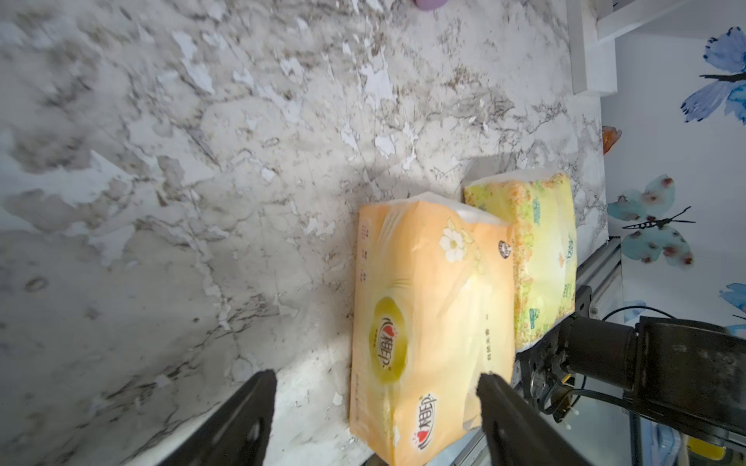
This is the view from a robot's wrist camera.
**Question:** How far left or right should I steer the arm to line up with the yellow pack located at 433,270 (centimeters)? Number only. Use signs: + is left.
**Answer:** -2.7

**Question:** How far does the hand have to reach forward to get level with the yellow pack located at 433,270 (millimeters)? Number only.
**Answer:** 42

